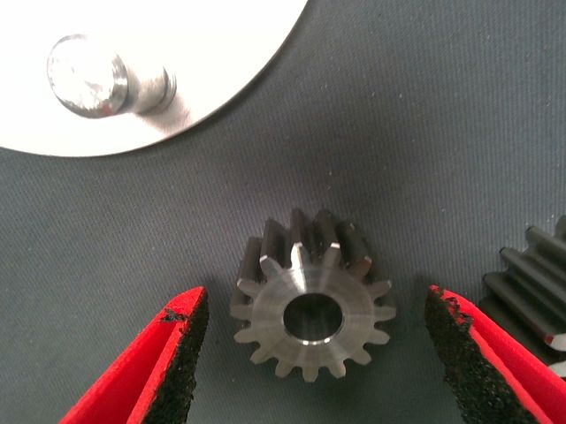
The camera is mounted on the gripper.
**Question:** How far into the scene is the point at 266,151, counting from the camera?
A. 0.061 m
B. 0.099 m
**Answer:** B

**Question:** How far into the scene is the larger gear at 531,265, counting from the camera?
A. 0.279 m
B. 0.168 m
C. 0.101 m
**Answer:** C

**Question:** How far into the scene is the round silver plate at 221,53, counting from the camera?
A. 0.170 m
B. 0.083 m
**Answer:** B

